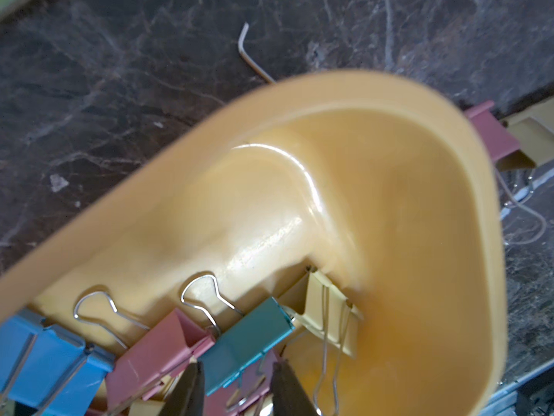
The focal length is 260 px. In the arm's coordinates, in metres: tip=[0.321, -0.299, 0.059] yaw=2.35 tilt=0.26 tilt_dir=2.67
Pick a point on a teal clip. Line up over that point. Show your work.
Teal clip: pixel (245, 343)
Going straight down, the gripper lands at: (218, 306)
Offset right in the picture: about 0.011 m
Offset up in the picture: about -0.015 m
Picture right, in the arm's axes = (cos(yaw), sin(yaw)) = (cos(2.35), sin(2.35)) = (-0.703, 0.711)
Picture up, in the arm's axes = (-sin(yaw), cos(yaw)) = (-0.711, -0.703)
Move = offset right * picture right + offset up * picture up = 0.011 * (-0.703, 0.711) + (-0.015) * (-0.711, -0.703) = (0.003, 0.018) m
Goal = tip + move = (0.321, -0.299) + (0.003, 0.018) = (0.324, -0.281) m
Distance to move = sqrt(0.003^2 + 0.018^2) = 0.018 m
Already lined up (within 0.02 m)? 0.018 < 0.02, so yes
